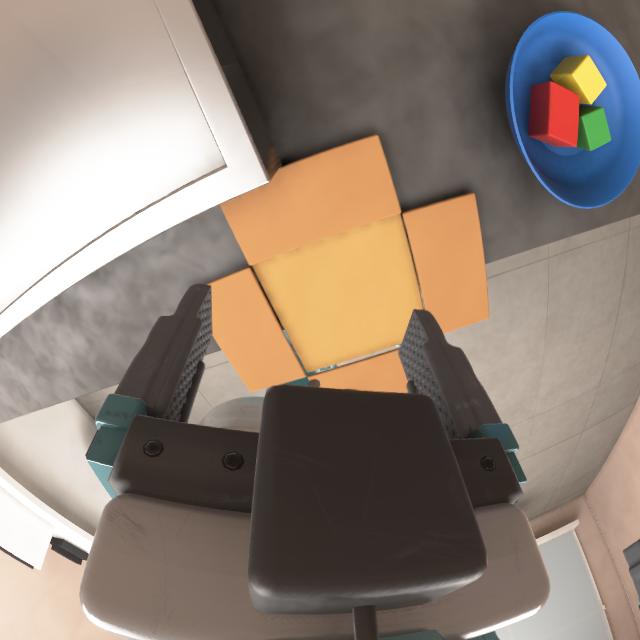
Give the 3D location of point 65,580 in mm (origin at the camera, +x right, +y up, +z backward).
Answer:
(-2074, -2123, -1532)

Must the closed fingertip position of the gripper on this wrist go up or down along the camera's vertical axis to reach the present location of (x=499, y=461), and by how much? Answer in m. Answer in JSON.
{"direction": "down", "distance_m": 0.036}

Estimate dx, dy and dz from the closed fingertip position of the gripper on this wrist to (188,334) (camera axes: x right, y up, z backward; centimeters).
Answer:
(-4.3, -0.5, 4.5)

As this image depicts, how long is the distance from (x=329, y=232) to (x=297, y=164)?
0.063 metres

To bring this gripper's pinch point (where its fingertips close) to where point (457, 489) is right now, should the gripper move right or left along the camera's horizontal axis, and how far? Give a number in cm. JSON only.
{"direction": "right", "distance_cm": 2.4}

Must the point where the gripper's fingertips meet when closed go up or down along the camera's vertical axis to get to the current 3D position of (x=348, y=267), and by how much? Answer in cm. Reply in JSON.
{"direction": "up", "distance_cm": 4.8}

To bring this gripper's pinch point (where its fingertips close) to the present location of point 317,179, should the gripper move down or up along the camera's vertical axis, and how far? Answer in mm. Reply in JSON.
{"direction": "up", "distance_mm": 112}

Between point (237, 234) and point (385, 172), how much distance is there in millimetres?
133

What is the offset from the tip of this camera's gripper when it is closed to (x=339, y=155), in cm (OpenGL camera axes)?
(1.9, 12.9, -7.9)

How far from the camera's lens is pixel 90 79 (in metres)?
0.187

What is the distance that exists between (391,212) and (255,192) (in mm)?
113

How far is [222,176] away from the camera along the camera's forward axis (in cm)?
16.9

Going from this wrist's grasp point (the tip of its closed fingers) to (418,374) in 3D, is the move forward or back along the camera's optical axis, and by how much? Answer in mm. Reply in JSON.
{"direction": "back", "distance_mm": 18}

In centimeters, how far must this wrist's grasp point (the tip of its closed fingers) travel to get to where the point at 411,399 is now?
10.5

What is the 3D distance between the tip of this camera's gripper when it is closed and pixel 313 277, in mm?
148

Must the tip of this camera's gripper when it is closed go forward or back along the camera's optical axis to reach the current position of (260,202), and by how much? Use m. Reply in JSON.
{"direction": "forward", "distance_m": 0.097}

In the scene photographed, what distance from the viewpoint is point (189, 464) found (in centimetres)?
6.1

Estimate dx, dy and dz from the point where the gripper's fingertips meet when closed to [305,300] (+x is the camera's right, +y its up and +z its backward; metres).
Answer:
(-0.009, 0.019, -0.156)

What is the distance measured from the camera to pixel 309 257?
0.290m

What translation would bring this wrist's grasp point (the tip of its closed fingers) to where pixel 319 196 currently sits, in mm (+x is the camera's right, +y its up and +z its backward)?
(4, 100, -97)
